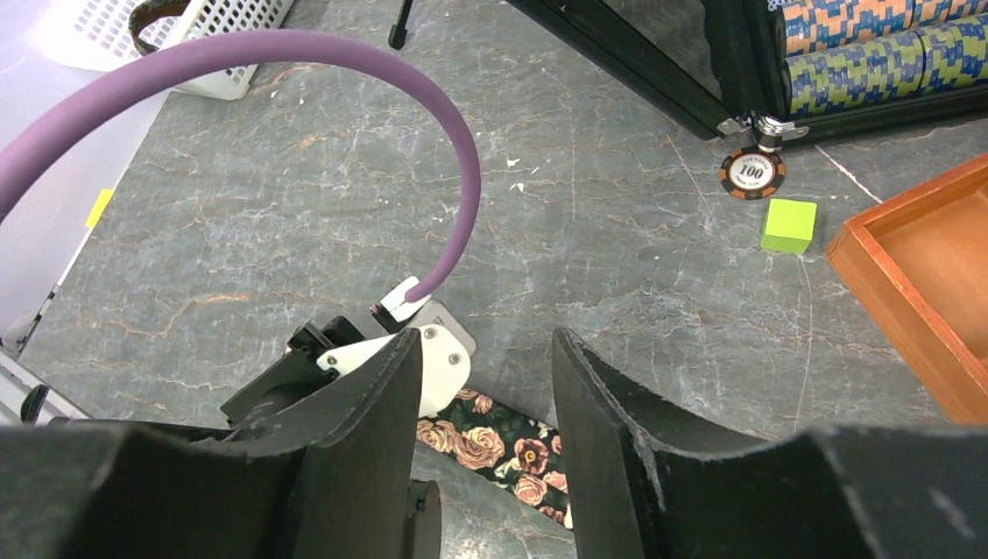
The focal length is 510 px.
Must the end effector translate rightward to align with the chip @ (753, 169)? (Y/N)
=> Y
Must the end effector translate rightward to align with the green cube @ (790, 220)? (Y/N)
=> Y
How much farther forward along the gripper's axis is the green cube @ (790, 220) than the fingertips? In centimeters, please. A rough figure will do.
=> The forward distance from the fingertips along the approach axis to the green cube @ (790, 220) is 14 cm.
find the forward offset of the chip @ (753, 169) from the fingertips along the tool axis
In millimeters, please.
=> Counting only the direction the gripper points, the chip @ (753, 169) is ahead of the jaw tips by 193 mm.
